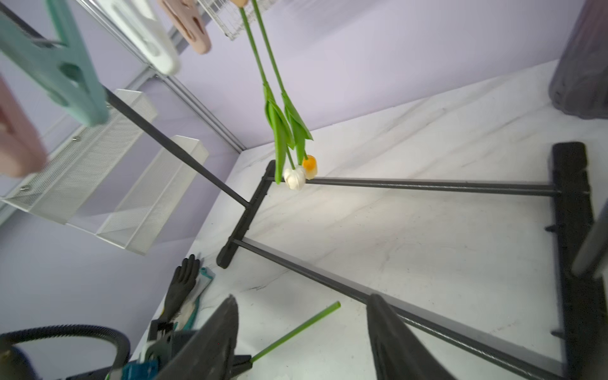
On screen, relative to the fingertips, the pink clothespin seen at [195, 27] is higher.
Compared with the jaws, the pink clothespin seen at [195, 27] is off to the left.
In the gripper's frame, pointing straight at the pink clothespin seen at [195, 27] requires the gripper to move up.
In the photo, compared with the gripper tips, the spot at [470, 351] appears lower.
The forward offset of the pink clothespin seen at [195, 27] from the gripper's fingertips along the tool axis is 5.6 inches.
